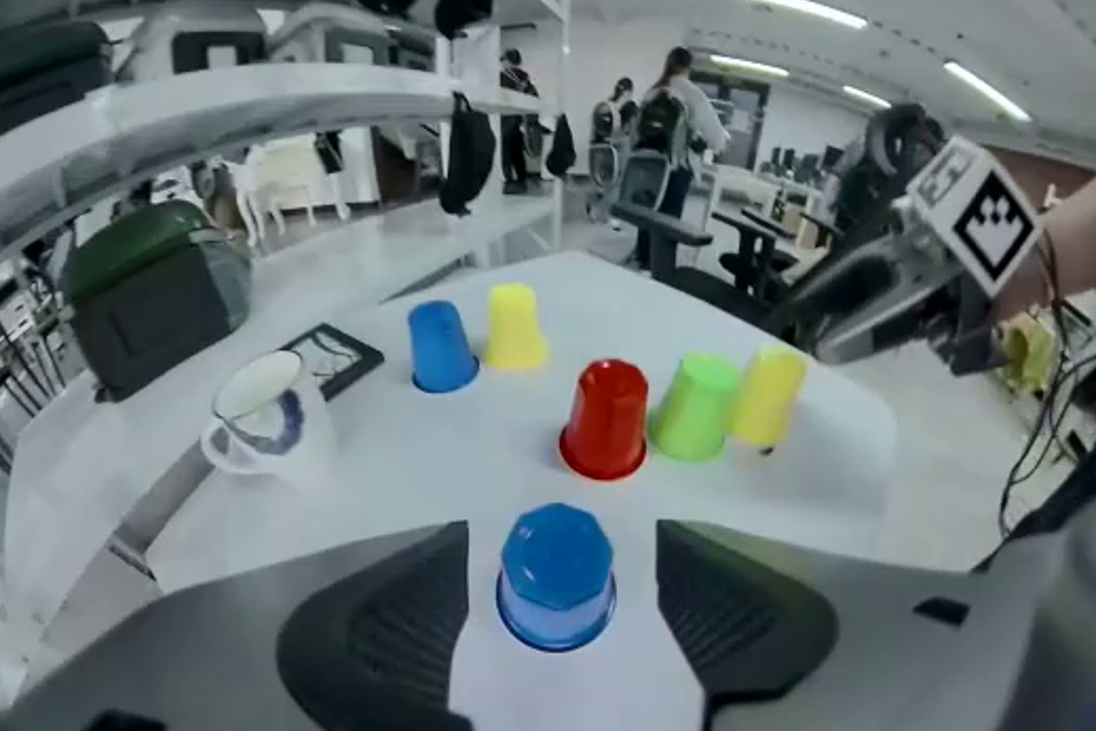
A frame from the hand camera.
[INFO] depth reading for the yellow cup at (773,377): 24.1cm.
[INFO] required jaw opening for the blue cup at (446,366): 5.3cm.
[INFO] max dimension of the blue cup at (446,366): 9.0cm.
[INFO] the red cup at (605,434) aperture needed: 5.3cm.
[INFO] lens-to-blue cup at (446,366) distance: 30.2cm.
[INFO] lens-to-red cup at (605,434) distance: 22.1cm.
